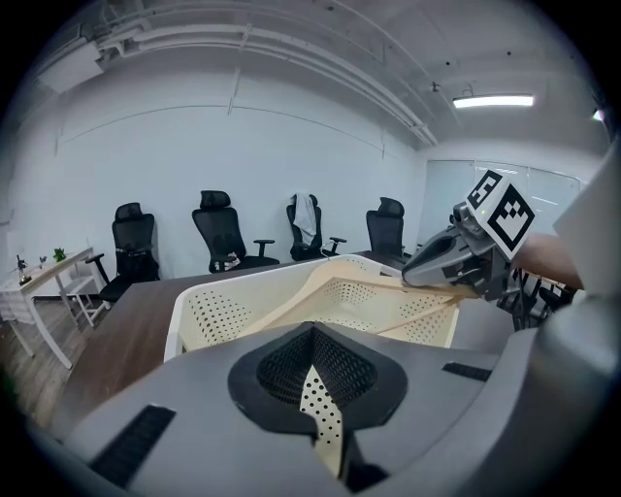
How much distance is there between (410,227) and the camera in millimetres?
3010

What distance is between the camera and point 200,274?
1.500 meters

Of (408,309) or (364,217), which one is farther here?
(364,217)

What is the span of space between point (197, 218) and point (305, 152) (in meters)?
1.450

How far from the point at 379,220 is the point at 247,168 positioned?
1.482 meters

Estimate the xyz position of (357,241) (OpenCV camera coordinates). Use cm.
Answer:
(79.8, -16.3, 238.9)

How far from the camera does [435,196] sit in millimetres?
2539

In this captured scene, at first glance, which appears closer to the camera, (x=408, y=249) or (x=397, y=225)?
(x=397, y=225)

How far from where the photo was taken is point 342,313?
0.356m

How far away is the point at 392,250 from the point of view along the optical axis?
1268 millimetres

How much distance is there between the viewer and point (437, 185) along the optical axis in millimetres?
2449

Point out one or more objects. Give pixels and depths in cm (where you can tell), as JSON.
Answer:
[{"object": "hanger", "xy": [388, 282]}, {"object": "basket", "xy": [185, 312], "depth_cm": 14.4}]

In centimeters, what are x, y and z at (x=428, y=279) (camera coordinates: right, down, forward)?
(16.0, 3.8, 16.5)

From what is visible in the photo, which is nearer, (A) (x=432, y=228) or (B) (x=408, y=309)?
(B) (x=408, y=309)

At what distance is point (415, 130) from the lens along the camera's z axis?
1927 millimetres

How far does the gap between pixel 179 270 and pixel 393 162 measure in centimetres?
381.5

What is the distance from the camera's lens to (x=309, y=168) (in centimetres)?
173.2

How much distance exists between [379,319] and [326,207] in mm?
1854
